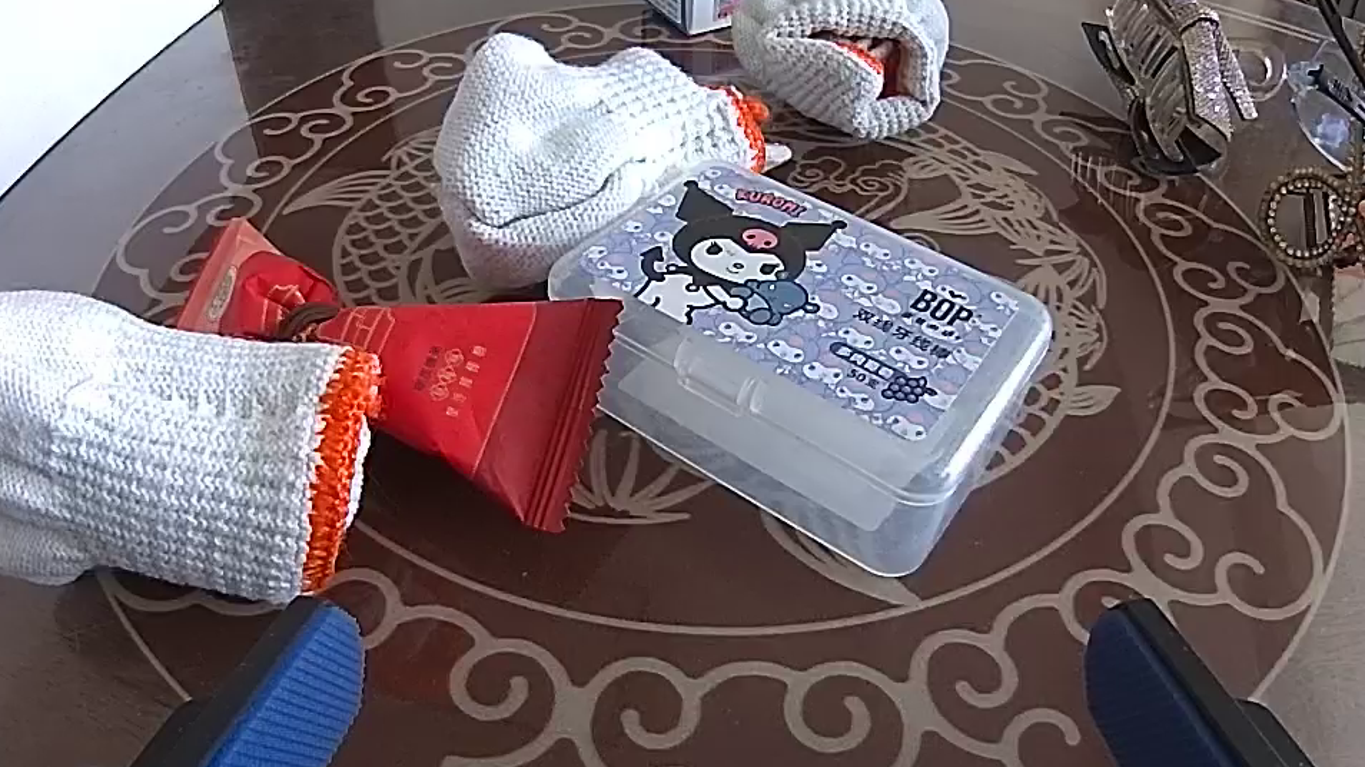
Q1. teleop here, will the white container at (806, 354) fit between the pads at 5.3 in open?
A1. Yes

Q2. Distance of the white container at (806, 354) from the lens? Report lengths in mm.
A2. 158

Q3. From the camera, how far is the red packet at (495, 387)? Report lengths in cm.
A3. 15.3

